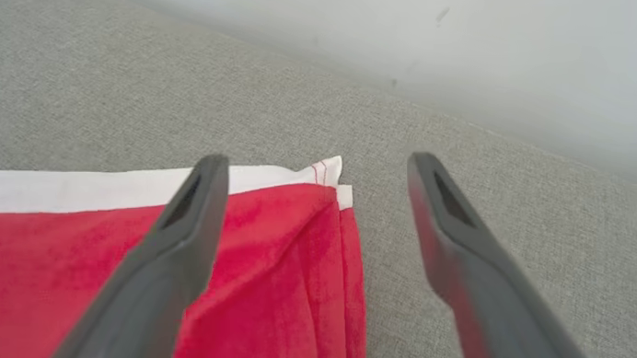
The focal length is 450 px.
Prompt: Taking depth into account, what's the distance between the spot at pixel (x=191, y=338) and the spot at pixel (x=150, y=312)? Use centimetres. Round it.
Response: 13

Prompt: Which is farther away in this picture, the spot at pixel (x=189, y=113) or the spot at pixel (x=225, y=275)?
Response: spot at pixel (x=189, y=113)

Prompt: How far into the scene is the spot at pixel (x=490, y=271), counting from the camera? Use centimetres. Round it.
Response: 8

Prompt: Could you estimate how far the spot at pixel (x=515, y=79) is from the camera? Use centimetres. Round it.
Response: 36

